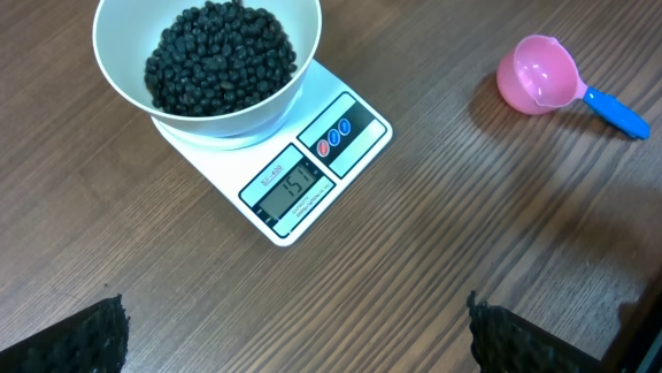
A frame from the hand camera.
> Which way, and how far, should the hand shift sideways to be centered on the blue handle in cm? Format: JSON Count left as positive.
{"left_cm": -27.3}
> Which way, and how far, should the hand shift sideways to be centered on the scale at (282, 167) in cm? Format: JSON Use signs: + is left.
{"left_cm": 2.2}
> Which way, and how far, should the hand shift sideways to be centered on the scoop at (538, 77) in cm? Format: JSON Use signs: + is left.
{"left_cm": -22.2}
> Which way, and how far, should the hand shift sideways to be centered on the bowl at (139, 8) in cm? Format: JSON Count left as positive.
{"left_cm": 13.9}
